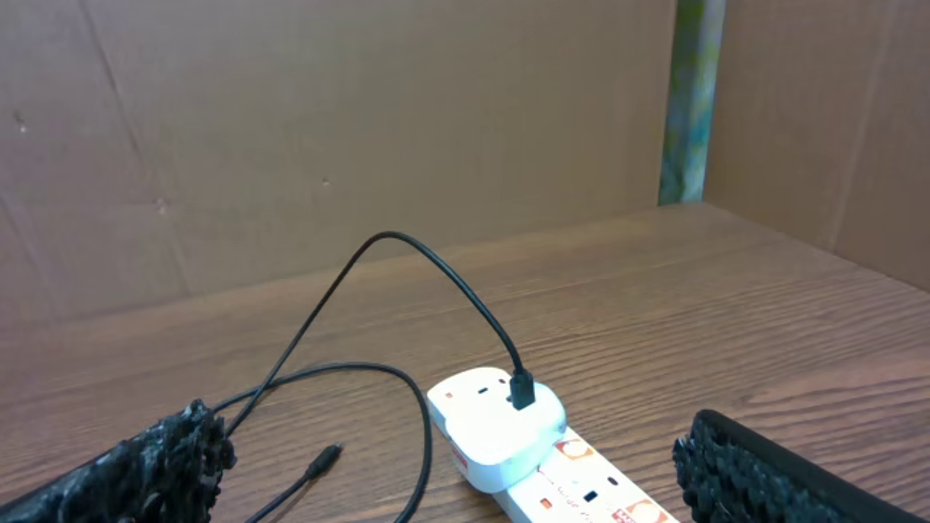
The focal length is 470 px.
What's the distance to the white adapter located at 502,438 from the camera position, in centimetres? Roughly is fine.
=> Roughly 26 cm from the viewpoint.
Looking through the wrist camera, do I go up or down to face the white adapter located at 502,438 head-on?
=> Nudge it down.
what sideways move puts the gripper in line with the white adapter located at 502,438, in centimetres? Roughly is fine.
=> Should be 2 cm right.
